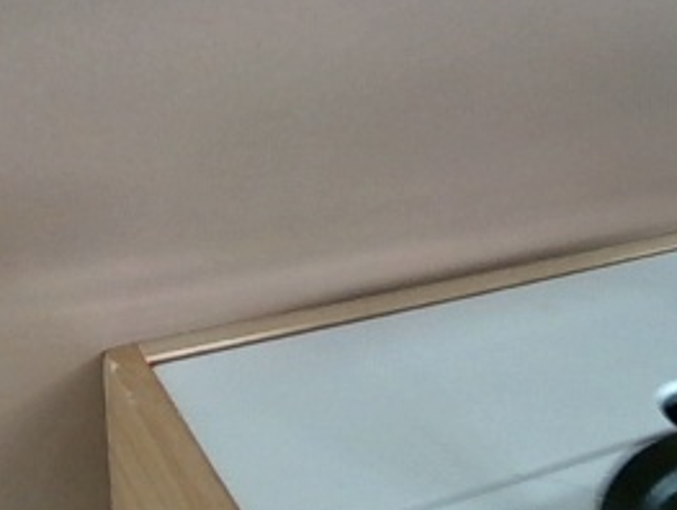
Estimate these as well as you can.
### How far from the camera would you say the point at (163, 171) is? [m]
Depth: 0.332 m.

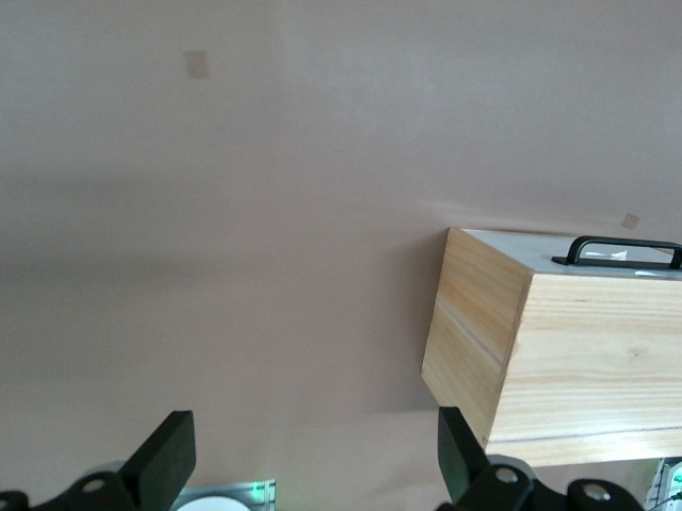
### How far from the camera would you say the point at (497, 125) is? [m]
Depth: 0.578 m.

